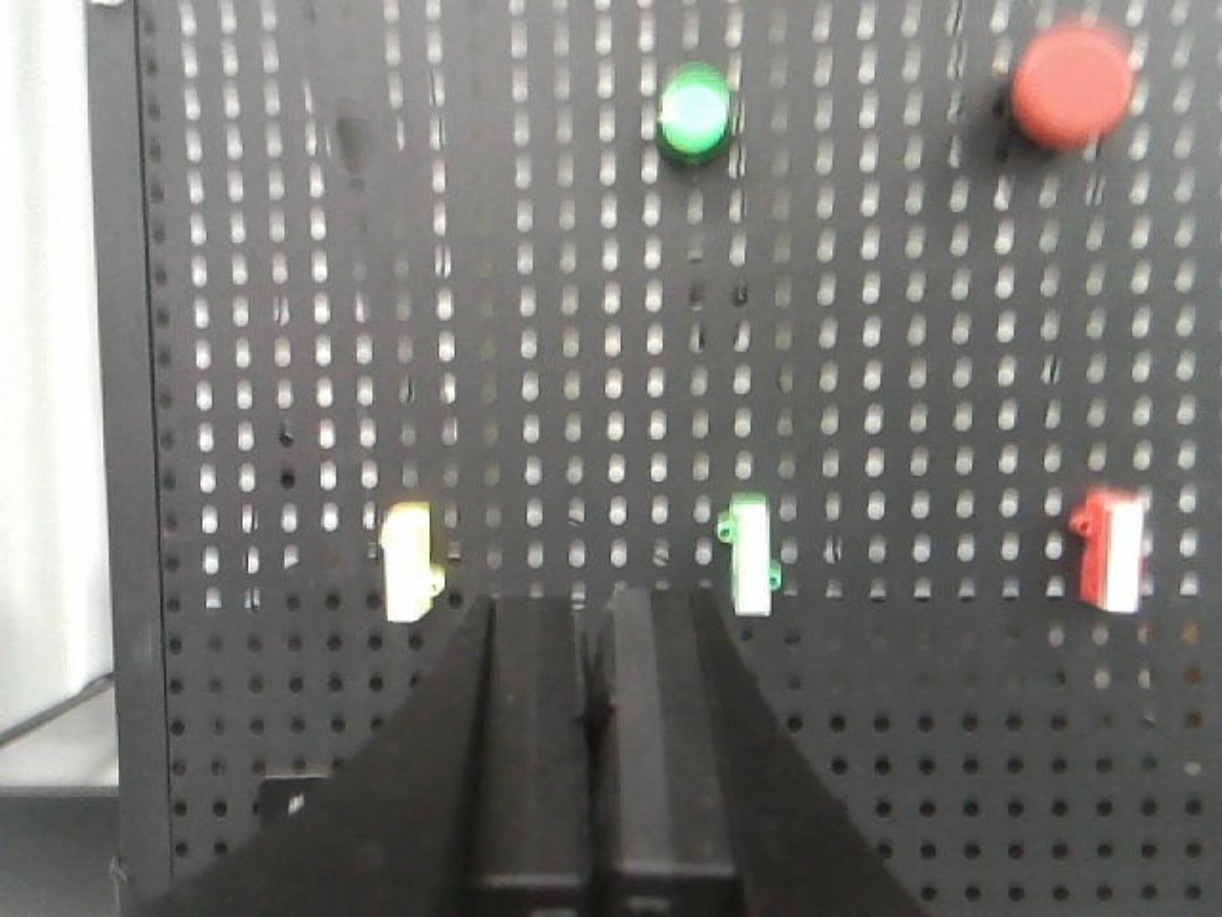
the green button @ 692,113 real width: 2.5 cm
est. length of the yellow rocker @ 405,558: 4.4 cm
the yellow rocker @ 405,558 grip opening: 1.8 cm
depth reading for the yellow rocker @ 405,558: 34.6 cm
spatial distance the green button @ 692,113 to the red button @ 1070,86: 12.6 cm
